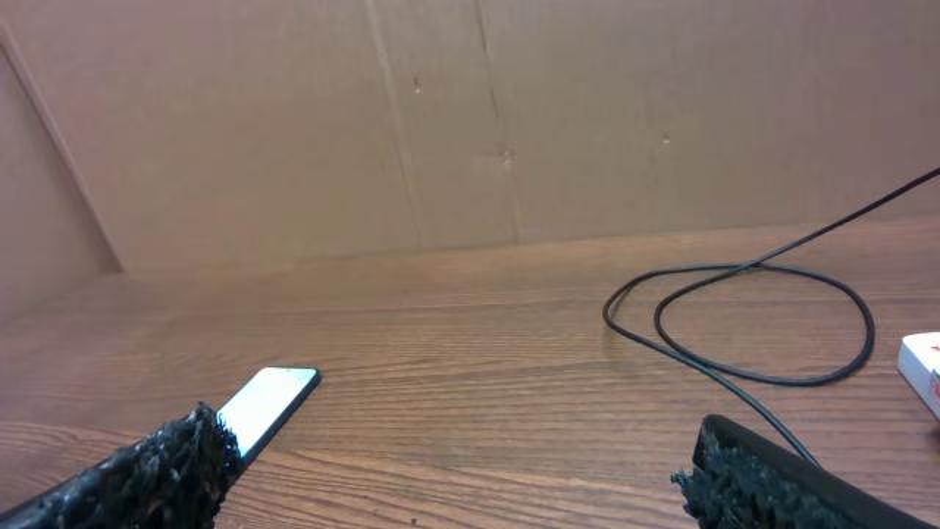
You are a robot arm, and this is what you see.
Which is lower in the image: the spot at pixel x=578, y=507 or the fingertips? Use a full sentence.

In the image, the spot at pixel x=578, y=507 appears lower than the fingertips.

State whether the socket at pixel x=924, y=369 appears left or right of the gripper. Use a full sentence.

To bring the tool in line with the socket at pixel x=924, y=369, nudge it right.

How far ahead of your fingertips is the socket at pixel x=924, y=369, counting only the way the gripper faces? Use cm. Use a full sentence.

In the gripper's forward direction, the gap from the tips to the socket at pixel x=924, y=369 measures 16.8 cm.

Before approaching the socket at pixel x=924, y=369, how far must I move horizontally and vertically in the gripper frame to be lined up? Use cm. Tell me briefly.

You'd move 28.2 cm right and 11.0 cm down.

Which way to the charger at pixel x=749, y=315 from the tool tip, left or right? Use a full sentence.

For alignment with the charger at pixel x=749, y=315, the direction of travel is right.

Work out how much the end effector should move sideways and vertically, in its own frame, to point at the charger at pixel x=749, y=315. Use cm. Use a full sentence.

It's 24.4 cm right and 14.1 cm down in the gripper's frame.

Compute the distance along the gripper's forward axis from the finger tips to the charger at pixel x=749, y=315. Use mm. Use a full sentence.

The gripper's remaining advance to be level with the charger at pixel x=749, y=315 is 284 mm.

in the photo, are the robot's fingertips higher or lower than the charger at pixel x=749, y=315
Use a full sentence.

In the photo, the robot's fingertips appear lower than the charger at pixel x=749, y=315.

